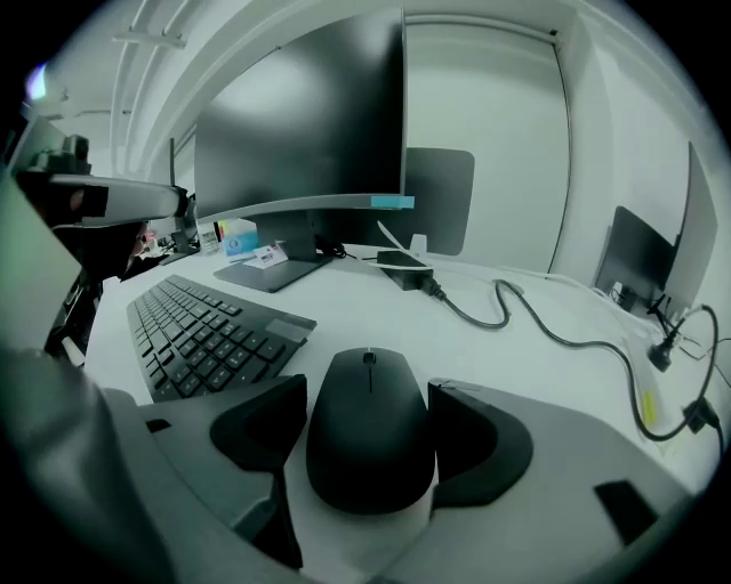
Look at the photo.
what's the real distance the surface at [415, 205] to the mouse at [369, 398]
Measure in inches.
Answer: approx. 15.1 inches
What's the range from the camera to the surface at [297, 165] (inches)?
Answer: approx. 7.5 inches
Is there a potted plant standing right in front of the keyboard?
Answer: No, there is no potted plant in front of the keyboard.
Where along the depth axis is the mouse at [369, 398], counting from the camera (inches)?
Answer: approx. 3.5 inches
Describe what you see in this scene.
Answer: A wide-angle camera looks over a white desk with a black keyboard, a dark mouse between the gripper's jaws, and a large monitor that appears to be off. Black and white cables run across the desk to the right, and another screen stands behind the large monitor. The walls are pale, and part of some dark equipment shows on the left.
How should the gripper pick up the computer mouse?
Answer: Close the jaws gently on both sides of its body and lift it straight up, without squeezing too hard.
